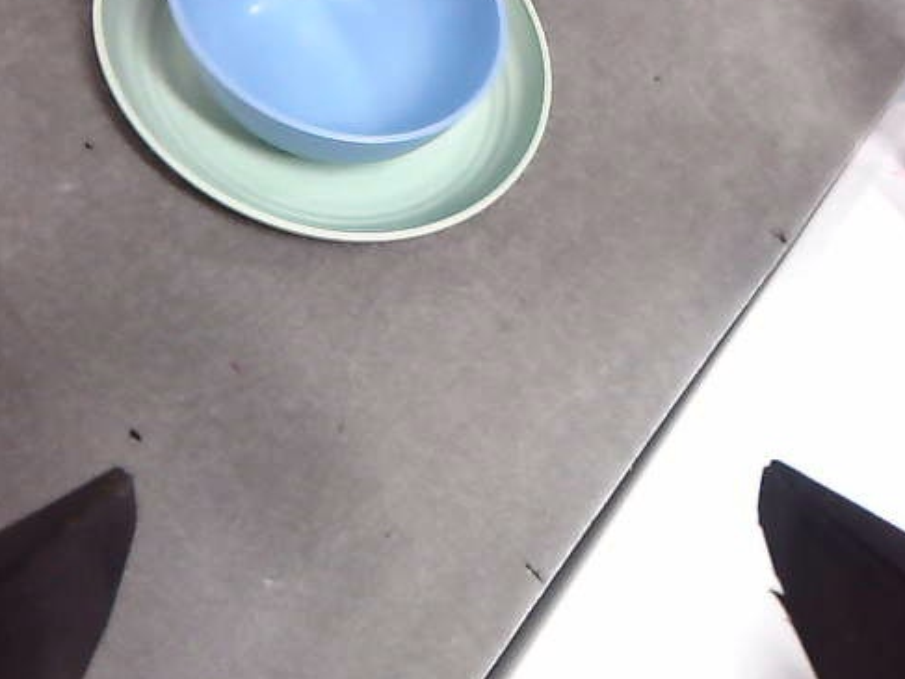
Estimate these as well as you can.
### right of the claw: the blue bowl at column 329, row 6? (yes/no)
No

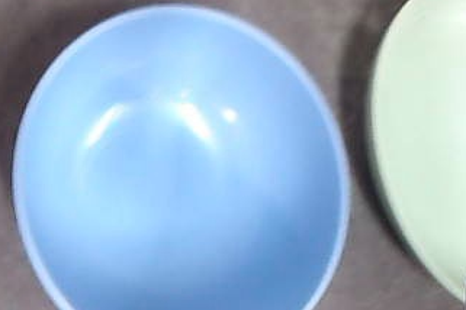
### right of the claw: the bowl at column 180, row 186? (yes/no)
No

